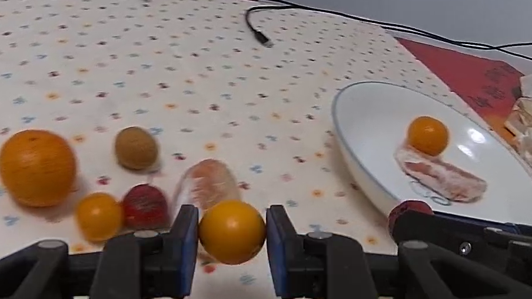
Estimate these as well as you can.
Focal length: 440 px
The physical width of the brown round fruit at pixel (136, 156) comes out to 1.1 inches.
Between the small orange fruit at pixel (231, 231) and the brown round fruit at pixel (136, 156), the distance is 5.1 inches.
